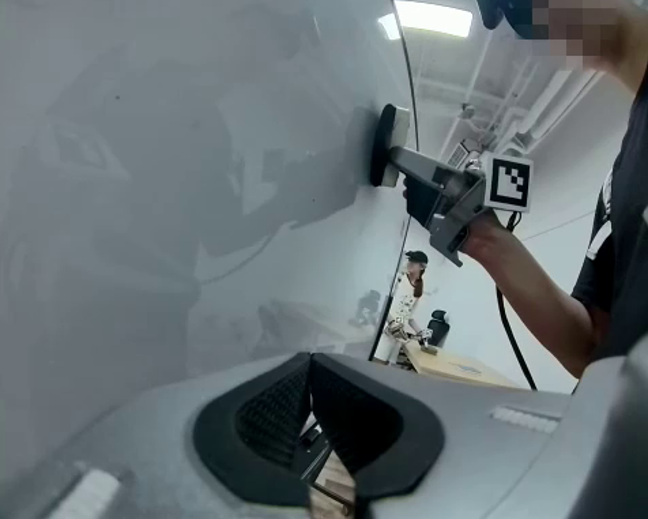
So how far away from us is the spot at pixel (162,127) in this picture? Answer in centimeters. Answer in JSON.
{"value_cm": 6.8}
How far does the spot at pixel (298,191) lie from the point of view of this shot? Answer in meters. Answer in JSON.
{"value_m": 0.165}
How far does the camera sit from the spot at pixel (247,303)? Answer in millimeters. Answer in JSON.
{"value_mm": 145}
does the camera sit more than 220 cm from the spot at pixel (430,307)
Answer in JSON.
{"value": true}
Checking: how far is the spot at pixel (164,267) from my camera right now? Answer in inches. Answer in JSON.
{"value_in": 3.4}
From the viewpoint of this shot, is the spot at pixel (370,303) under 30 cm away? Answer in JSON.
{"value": false}
